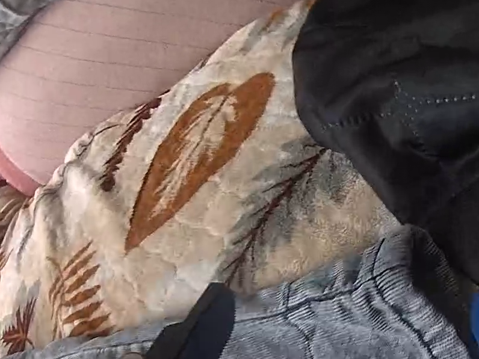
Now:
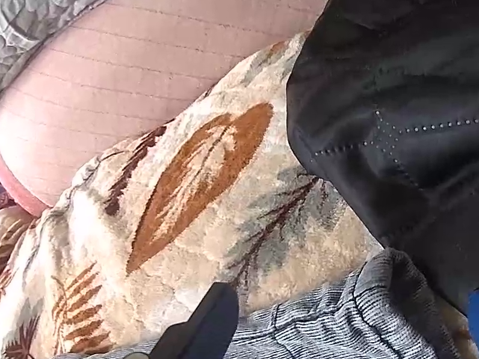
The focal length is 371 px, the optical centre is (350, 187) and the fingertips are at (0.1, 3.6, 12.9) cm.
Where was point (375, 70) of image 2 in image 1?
[389, 39]
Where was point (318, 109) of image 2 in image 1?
[330, 78]
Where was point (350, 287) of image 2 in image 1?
[368, 266]
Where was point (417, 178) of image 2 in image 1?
[436, 152]
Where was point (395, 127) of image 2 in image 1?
[415, 98]
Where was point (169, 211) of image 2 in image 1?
[168, 185]
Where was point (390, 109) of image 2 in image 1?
[410, 79]
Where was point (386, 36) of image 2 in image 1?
[395, 6]
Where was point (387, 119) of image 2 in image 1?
[406, 90]
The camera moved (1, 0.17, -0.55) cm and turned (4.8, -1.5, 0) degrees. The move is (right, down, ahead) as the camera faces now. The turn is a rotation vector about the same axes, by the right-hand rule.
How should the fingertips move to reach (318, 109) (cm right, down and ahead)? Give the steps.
Same point in image 1: (330, 78)
Lens distortion: small
Corrected for the turn = (330, 78) rotated by (-4.8, 1.5, 0) degrees = (340, 111)
Shift in x = 340 - 318 = 22 px
Pixels from centre = 340 - 350 = -10 px
Depth = (focal length * move right - pixels from centre * move ahead) / shift = (371 * 1 - (-10) * (-0.55)) / 22 = (371 - 5.5) / 22 = 365.5 / 22 = 16.6 cm
Right of the camera = (x - centre x) * depth / focal length = (318 - 350) * 16.6 / 371 = -1.4 cm
Down from the camera = (y - centre y) * depth / focal length = (109 - 187) * 16.6 / 371 = -3.5 cm
From the fingertips = (right, down, depth) - fingertips = (-1.4, -3.5, 16.6) - (0.1, 3.6, 12.9) = (-1.5, -7.1, 3.7) cm
If I closed now, would that point be between the fingertips? no
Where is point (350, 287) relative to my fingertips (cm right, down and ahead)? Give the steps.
Same point in image 1: (368, 266)
Lens distortion: small
Corrected for the turn = (368, 266) rotated by (-4.8, 1.5, 0) degrees = (378, 299)
Shift in x = 378 - 350 = 28 px
Pixels from centre = 378 - 350 = 28 px
Depth = (focal length * move right - pixels from centre * move ahead) / shift = (371 * 1 - 28 * (-0.55)) / 28 = (371 - (-15.4)) / 28 = 386.4 / 28 = 13.8 cm
Right of the camera = (x - centre x) * depth / focal length = (350 - 350) * 13.8 / 371 = 0.0 cm
Down from the camera = (y - centre y) * depth / focal length = (287 - 187) * 13.8 / 371 = 3.7 cm
From the fingertips = (right, down, depth) - fingertips = (0.0, 3.7, 13.8) - (0.1, 3.6, 12.9) = (-0.1, 0.1, 0.9) cm
If I closed now, would that point be between the fingertips? maybe
